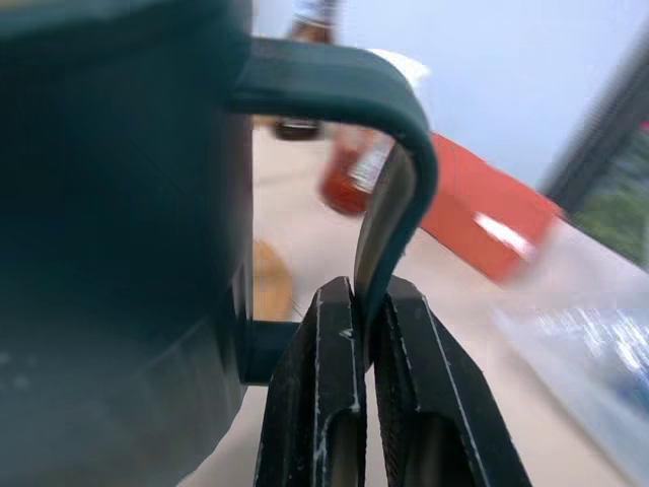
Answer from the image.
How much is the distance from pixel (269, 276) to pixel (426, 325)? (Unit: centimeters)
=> about 22 cm
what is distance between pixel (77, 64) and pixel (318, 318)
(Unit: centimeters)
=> about 6 cm
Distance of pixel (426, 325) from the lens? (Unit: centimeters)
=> about 7 cm
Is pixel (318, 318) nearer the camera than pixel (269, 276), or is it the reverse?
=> pixel (318, 318)
